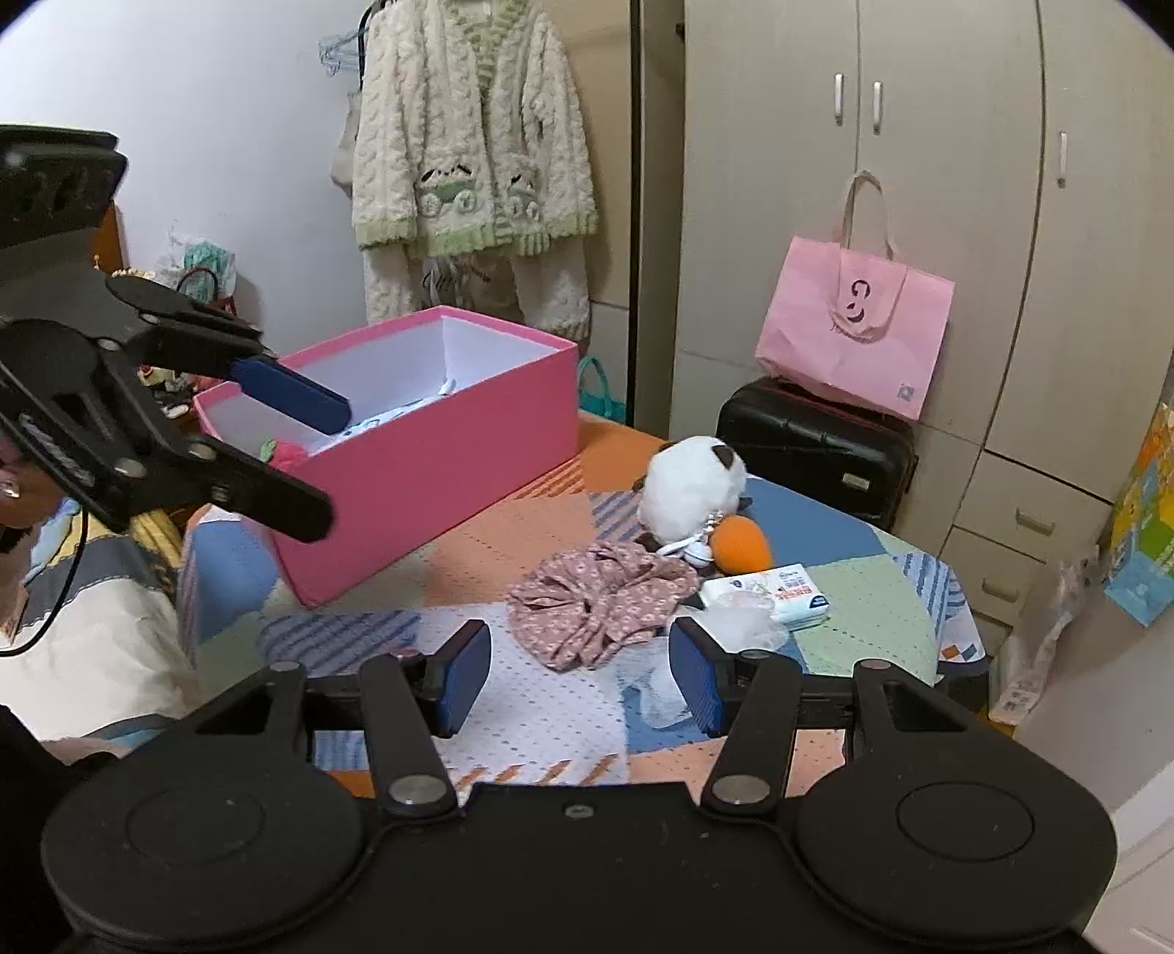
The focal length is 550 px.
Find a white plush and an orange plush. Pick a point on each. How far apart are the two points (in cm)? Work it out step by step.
White plush: pixel (690, 485), depth ≈ 36.7 cm
Orange plush: pixel (739, 548), depth ≈ 35.3 cm
Gap in the image plane ≈ 5.2 cm
Depth gap = 36.7 - 35.3 = 1.4 cm
Distance = √(gap in the image plane² + depth gap²) = √(5.2² + 1.4²) = 5.4 cm
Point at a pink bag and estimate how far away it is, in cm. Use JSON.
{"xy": [853, 326], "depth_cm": 79.6}
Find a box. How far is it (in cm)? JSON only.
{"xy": [401, 481], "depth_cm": 36.0}
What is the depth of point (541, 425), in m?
0.451
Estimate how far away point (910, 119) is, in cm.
62.2
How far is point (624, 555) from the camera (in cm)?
34.5
